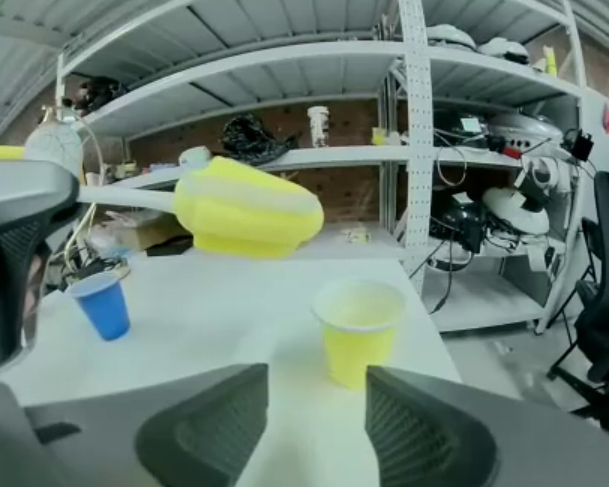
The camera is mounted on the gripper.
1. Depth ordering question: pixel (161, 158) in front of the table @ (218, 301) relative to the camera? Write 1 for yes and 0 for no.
0
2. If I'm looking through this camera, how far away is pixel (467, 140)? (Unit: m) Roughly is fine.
Somewhere near 0.78m.
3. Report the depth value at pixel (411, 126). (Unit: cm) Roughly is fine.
That's 78cm.
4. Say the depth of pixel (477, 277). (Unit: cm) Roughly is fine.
Estimated at 143cm.
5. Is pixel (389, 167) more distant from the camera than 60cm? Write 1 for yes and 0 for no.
1
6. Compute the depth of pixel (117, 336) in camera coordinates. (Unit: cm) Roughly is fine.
Depth: 25cm.
